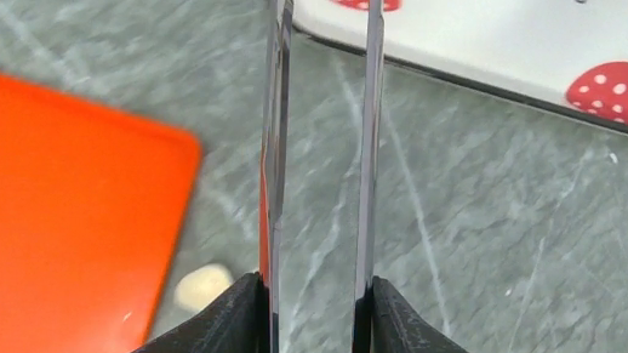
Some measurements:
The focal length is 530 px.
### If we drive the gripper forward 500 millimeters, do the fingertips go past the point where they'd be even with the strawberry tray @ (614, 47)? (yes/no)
Yes.

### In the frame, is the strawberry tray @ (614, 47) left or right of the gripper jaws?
Right.

